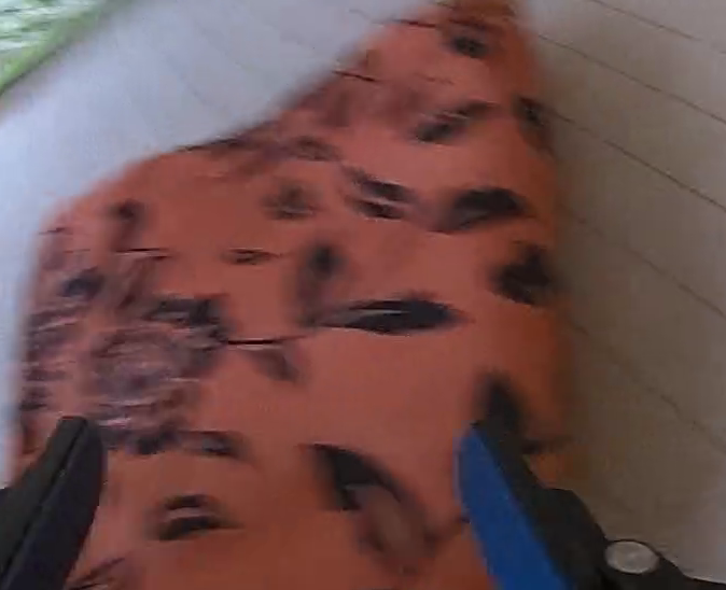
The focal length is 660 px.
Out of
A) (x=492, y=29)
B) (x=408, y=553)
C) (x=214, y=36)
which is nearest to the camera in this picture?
(x=408, y=553)

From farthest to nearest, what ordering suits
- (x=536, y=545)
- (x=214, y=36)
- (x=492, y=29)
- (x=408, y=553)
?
(x=214, y=36) → (x=492, y=29) → (x=408, y=553) → (x=536, y=545)

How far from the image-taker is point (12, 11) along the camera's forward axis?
1.658 feet

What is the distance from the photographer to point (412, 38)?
26.0cm

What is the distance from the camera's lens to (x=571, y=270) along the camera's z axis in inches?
9.80

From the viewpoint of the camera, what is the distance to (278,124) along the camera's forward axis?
281mm

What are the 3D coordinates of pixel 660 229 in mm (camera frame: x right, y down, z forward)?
(115, -23, 237)

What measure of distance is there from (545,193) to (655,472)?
9.9cm

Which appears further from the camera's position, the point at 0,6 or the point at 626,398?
the point at 0,6

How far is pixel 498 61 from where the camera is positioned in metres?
0.235

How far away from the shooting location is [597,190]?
0.259 meters

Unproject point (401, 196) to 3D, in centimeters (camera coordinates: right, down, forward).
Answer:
(1.3, -3.3, 22.6)

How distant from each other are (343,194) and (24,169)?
432 mm

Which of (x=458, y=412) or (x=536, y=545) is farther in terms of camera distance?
(x=458, y=412)

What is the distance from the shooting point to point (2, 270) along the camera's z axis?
18.77 inches

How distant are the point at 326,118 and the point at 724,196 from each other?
6.46 inches

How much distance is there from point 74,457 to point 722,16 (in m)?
0.318

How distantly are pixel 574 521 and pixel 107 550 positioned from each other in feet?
0.606

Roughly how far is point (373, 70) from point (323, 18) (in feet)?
0.597

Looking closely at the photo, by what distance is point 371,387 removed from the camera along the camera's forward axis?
0.655 ft

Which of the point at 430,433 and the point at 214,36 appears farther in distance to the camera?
the point at 214,36

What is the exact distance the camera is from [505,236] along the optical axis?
0.200 m

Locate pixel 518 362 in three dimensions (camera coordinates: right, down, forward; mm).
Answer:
(44, 19, 185)
